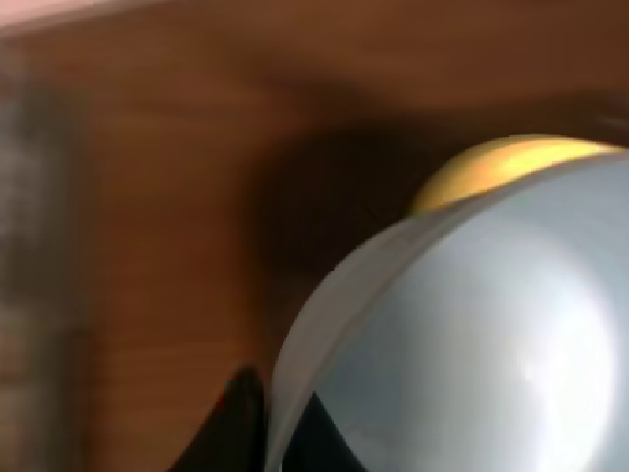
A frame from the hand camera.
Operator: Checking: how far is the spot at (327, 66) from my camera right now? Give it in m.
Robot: Looks like 0.339 m.
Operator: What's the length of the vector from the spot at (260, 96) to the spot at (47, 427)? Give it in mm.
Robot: Straight line: 258 mm.
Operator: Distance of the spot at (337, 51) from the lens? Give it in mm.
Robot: 344 mm, roughly.
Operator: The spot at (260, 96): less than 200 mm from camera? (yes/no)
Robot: No.
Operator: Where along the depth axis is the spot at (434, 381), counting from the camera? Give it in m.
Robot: 0.128 m from the camera.
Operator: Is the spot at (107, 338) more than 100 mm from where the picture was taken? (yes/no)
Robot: Yes.
